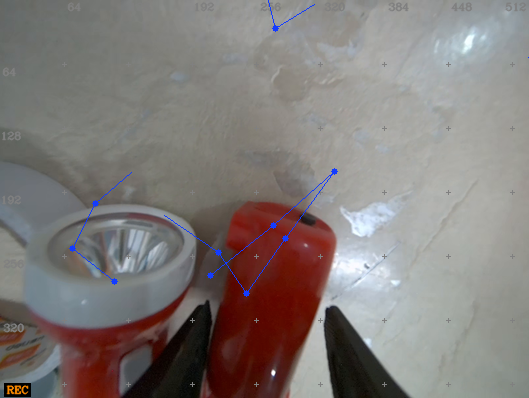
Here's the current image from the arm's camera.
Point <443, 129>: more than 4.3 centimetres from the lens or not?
yep
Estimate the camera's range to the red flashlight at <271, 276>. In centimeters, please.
roughly 6.5 centimetres
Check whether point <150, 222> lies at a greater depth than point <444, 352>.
nope
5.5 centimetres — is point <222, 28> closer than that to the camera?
nope
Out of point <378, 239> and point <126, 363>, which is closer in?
point <126, 363>
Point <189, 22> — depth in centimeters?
roughly 8.0 centimetres
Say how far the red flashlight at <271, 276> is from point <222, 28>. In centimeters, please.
roughly 8.2 centimetres
